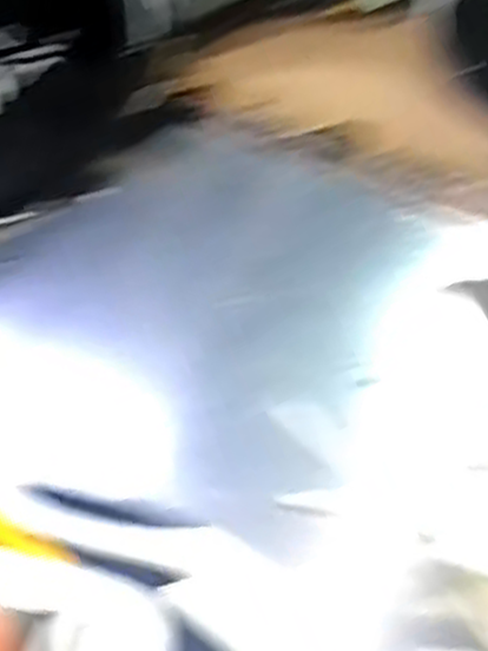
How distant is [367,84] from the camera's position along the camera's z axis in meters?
0.67

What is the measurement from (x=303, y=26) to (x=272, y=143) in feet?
0.44

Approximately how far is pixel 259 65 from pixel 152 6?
0.433 ft

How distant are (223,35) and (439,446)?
0.38 m

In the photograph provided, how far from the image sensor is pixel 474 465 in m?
0.46

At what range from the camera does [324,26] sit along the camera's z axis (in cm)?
71.3

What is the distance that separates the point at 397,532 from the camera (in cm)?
43.7

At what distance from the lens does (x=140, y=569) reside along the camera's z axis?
1.276 ft

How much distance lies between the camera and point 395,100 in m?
0.66

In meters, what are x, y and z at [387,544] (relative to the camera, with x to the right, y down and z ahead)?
(0.066, 0.100, 0.435)

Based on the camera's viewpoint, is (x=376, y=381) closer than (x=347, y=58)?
Yes

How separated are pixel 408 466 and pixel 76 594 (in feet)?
0.59

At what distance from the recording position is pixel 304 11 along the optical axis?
70.7 cm

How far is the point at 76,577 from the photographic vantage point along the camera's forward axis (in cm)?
37.4

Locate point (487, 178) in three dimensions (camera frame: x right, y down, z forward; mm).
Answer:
(161, -99, 611)

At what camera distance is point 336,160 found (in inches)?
24.24

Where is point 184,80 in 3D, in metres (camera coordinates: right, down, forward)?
(-0.045, -0.184, 0.670)

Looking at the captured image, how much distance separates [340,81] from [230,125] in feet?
0.31

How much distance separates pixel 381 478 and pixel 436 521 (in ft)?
0.12

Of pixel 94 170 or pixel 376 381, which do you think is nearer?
pixel 376 381
